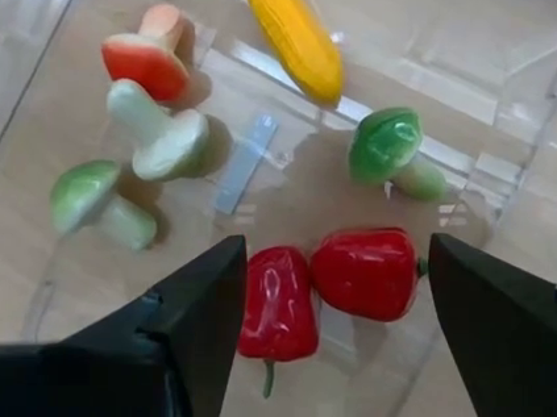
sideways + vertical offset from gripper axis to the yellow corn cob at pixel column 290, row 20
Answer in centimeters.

You'd move 1.4 centimeters left and 5.5 centimeters up.

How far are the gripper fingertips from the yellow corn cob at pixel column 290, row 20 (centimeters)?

That's about 8.0 centimeters.

